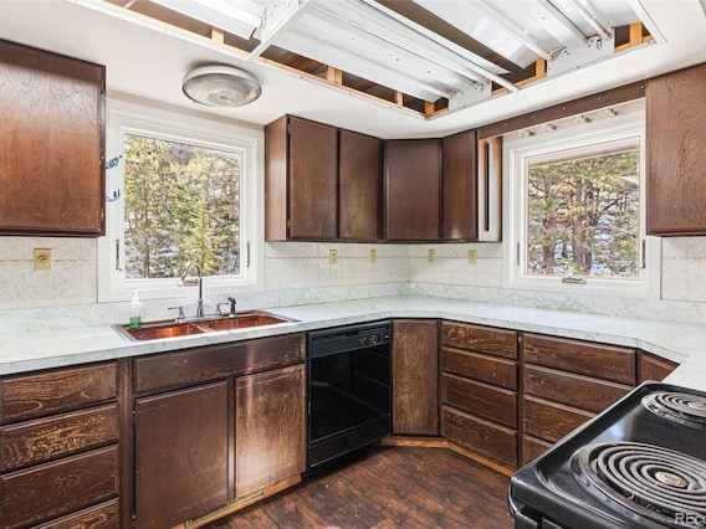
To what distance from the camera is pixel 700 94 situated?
6.11 feet

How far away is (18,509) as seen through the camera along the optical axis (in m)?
1.47

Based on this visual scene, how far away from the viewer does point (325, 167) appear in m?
2.76

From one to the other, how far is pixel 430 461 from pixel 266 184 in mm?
2125

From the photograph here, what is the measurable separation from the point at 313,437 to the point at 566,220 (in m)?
2.21

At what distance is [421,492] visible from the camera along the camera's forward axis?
7.09 ft

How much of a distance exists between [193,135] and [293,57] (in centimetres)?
84

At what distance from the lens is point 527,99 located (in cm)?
231

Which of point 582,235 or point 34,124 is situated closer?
point 34,124

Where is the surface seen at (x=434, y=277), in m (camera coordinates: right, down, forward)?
(0.71, 0.11, 3.46)

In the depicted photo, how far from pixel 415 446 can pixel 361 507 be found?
749mm

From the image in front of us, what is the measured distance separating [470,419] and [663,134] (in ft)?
6.20

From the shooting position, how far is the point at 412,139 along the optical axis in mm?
3064

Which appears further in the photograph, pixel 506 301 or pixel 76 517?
pixel 506 301

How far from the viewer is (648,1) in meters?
1.44

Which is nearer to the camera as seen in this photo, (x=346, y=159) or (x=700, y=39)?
(x=700, y=39)

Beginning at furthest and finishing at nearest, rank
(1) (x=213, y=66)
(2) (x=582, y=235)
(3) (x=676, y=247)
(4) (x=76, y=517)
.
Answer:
(2) (x=582, y=235), (3) (x=676, y=247), (1) (x=213, y=66), (4) (x=76, y=517)

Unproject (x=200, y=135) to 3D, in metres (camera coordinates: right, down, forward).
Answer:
(-0.98, -0.83, 2.57)

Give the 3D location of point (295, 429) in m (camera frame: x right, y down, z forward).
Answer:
(-0.32, 0.91, 2.19)

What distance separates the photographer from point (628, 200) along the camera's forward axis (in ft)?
8.06

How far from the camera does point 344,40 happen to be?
177 cm

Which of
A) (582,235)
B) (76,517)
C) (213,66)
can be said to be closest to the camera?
(76,517)

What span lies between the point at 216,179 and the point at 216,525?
6.56ft
